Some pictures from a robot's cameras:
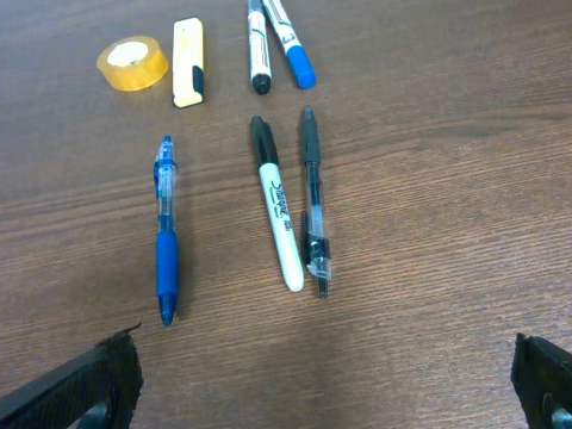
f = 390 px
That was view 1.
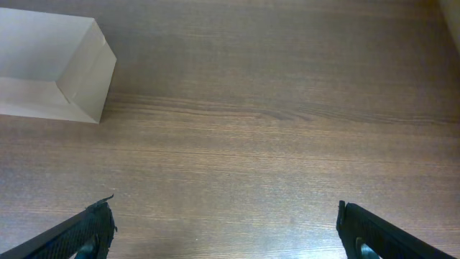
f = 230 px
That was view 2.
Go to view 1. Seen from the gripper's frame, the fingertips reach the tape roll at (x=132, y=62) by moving 0.17 m to the left, 0.05 m up and 0.27 m forward.
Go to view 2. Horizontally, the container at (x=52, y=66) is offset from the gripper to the left.
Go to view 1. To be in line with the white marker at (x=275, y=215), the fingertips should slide 0.03 m to the left.
